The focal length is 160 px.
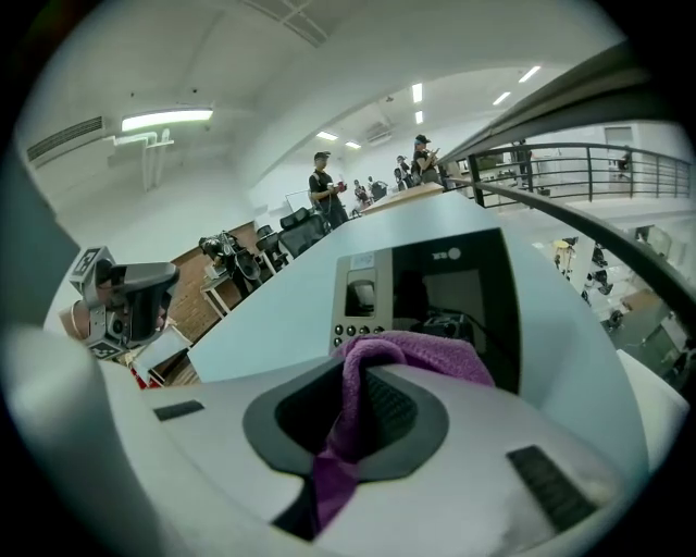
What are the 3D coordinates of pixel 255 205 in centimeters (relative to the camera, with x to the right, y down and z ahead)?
(-227.0, -167.5, 342.8)

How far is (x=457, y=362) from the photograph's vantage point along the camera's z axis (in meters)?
0.077

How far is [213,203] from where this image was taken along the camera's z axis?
263.2cm

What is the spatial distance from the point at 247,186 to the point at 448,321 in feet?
14.367

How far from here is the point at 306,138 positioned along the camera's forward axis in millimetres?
2199

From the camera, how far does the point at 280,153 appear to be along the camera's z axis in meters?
2.444

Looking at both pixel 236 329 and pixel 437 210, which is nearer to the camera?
pixel 236 329

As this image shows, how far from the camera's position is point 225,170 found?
9.141ft

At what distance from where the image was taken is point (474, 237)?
4.06 inches

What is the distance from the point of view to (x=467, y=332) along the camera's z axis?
0.092 m

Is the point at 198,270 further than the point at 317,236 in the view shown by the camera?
Yes

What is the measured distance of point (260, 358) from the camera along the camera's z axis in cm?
24.7

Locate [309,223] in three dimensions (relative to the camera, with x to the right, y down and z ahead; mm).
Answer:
(-444, -564, 1721)

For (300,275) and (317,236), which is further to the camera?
(317,236)

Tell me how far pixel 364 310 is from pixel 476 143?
790 mm

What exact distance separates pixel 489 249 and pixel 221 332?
583 mm

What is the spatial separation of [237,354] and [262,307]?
167 millimetres

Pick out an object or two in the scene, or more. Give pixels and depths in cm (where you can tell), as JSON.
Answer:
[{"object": "cloth", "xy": [419, 354], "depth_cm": 8.1}, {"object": "table", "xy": [411, 198]}]
